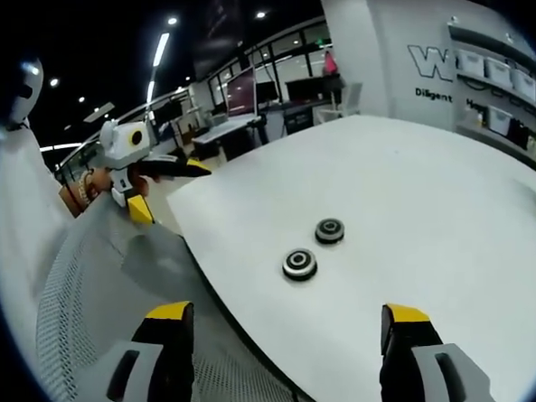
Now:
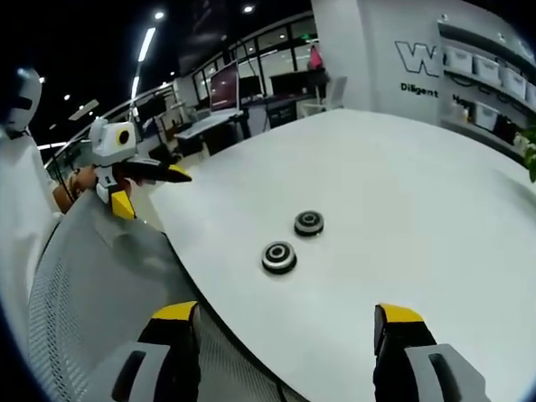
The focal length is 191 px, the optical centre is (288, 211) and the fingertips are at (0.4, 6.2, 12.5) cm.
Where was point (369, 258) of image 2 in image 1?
[388, 265]
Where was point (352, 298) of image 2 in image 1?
[371, 305]
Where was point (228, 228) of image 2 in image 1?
[247, 234]
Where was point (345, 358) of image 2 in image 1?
[360, 363]
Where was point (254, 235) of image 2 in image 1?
[274, 242]
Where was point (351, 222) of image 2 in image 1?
[371, 229]
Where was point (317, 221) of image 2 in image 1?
[338, 229]
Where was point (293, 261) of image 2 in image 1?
[314, 268]
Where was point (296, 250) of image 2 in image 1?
[317, 258]
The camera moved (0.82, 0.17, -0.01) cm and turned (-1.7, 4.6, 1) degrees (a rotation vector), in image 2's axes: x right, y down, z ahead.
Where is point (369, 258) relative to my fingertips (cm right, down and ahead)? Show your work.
Same point in image 1: (388, 265)
Lens distortion: too large to triangulate
Estimated depth ≈ 22.6 cm
Right of the camera ≈ 10.5 cm
Down from the camera ≈ 6.1 cm
From the fingertips = (right, down, depth) − fingertips = (10.5, 6.1, 22.6) − (0.4, 6.2, 12.5) = (10.1, -0.1, 10.1) cm
Would the fingertips close on that exact spot? no
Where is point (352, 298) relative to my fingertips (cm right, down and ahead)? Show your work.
Same point in image 1: (371, 305)
Lens distortion: too large to triangulate
Estimated depth ≈ 18.9 cm
Right of the camera ≈ 7.1 cm
Down from the camera ≈ 9.7 cm
From the fingertips = (right, down, depth) − fingertips = (7.1, 9.7, 18.9) − (0.4, 6.2, 12.5) = (6.7, 3.5, 6.4) cm
Would the fingertips close on that exact spot? no
